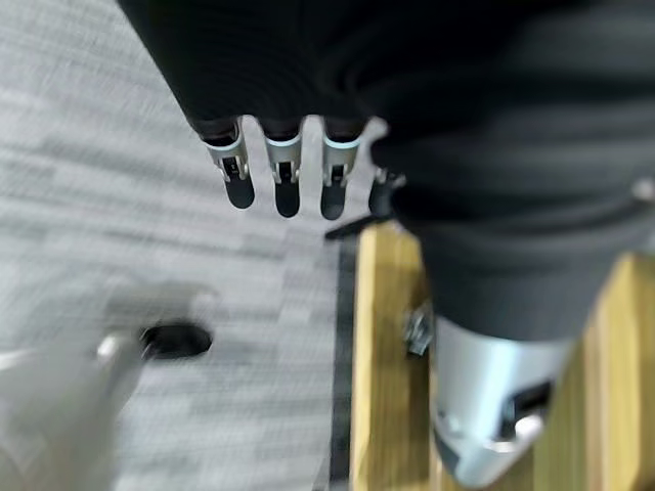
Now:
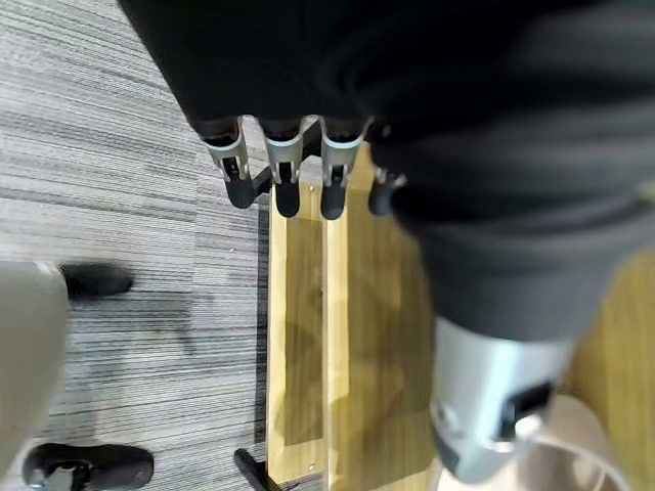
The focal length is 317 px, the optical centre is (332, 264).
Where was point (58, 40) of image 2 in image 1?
hidden
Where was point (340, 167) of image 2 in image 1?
on the gripper
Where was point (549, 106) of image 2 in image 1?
on the gripper
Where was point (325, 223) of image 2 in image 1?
hidden
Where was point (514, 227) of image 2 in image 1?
on the gripper
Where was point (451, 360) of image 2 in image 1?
on the gripper
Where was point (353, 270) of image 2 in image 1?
hidden
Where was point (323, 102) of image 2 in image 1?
on the gripper
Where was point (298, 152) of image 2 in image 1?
on the gripper
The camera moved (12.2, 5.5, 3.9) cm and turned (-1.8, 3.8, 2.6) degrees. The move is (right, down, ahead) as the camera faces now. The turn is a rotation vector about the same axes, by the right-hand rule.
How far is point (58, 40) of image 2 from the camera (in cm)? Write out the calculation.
In image 1: hidden, so can't triangulate
Depth: about 52.0 cm
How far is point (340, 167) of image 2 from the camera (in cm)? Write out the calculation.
In image 1: it moves with the camera, so can't triangulate
Depth: about 14.0 cm
